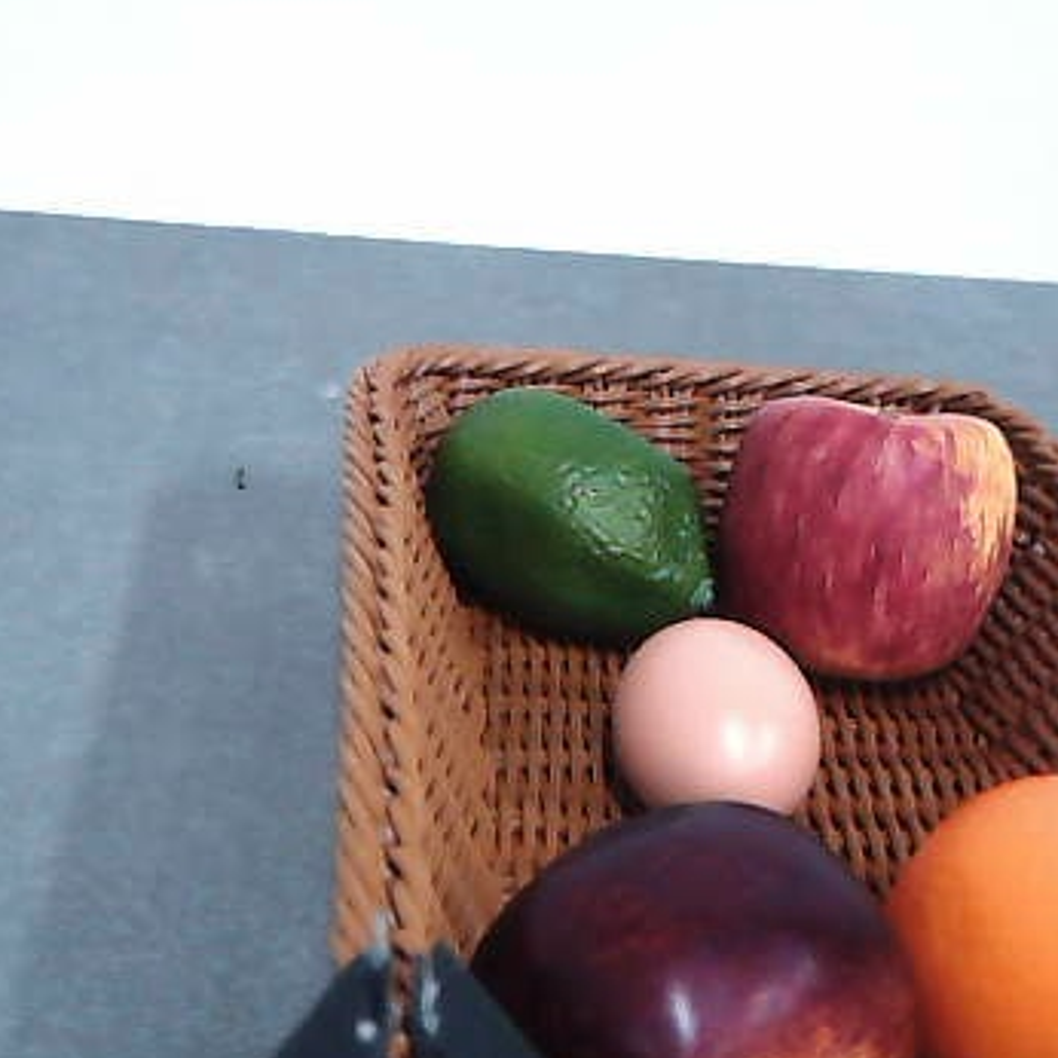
### Give me the width of the apple at (869,521), please. [centimetres]
6.9

### What's the end-to-end length of the green fruit in centimetres?
8.0

### Looking at the green fruit, how wide is it in centimetres?
5.6

